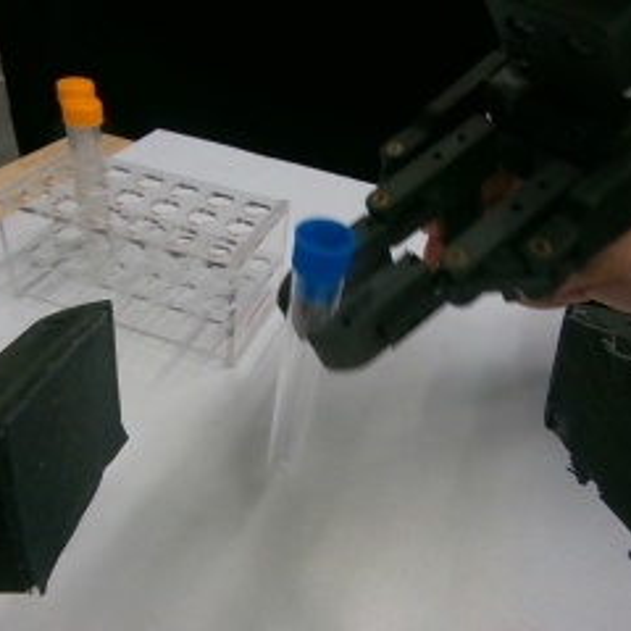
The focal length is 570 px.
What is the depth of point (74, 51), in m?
1.34
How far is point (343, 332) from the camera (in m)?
0.16
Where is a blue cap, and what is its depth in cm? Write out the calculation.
Location: (324, 237)
Opposite edges: (324, 219), (324, 287)
Apparent span = 287 − 219 = 68 px
Actual span ≈ 1.9 cm
Distance = focal length × actual span ÷ apparent span = 570 × 1.9 ÷ 68 = 15.9 cm
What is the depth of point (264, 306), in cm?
36.9
